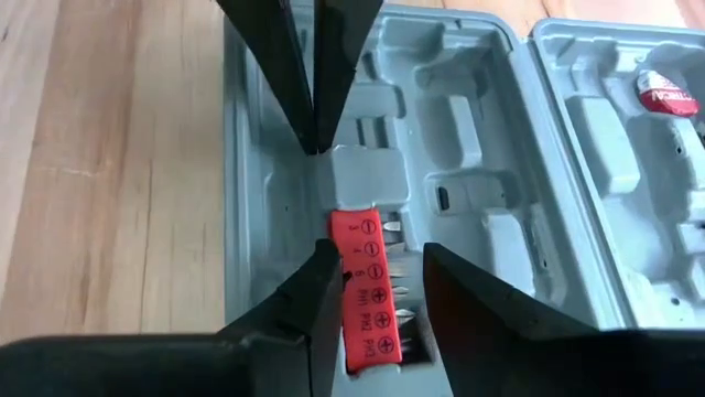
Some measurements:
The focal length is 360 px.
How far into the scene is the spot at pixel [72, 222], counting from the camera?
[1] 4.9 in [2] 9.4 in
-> [1] 4.9 in
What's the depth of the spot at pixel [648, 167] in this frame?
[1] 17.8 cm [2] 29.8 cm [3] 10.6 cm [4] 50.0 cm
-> [1] 17.8 cm
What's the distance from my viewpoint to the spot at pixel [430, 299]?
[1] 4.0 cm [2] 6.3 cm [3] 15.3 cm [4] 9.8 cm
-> [4] 9.8 cm
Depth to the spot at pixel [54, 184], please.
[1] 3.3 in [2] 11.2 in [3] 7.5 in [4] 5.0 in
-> [4] 5.0 in
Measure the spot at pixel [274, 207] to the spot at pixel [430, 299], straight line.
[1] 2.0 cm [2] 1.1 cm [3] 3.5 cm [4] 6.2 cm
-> [4] 6.2 cm
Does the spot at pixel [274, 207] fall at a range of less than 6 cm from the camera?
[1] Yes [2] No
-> [2] No
